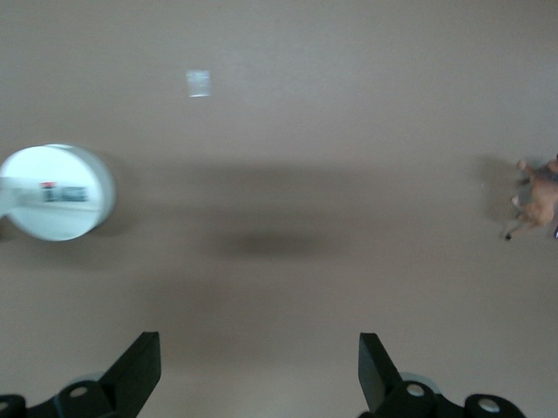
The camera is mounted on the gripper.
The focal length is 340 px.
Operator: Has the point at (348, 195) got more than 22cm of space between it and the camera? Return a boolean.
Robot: True
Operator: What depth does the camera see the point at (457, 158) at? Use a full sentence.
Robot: The distance from the camera to the point at (457, 158) comes out to 44.7cm.
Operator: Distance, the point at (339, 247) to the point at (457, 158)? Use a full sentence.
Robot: The point at (339, 247) and the point at (457, 158) are 19.6cm apart.
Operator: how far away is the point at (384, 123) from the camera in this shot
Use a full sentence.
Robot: The camera is separated from the point at (384, 123) by 43.0cm.
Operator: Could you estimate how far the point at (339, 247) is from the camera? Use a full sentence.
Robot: The distance between the lens and the point at (339, 247) is 47.6cm.
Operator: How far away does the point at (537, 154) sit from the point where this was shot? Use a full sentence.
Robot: In this image, the depth of the point at (537, 154) is roughly 44.8cm.
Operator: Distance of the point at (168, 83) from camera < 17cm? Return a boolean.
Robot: False
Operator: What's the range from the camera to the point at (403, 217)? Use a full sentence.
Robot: The point at (403, 217) sits 46.7cm from the camera.
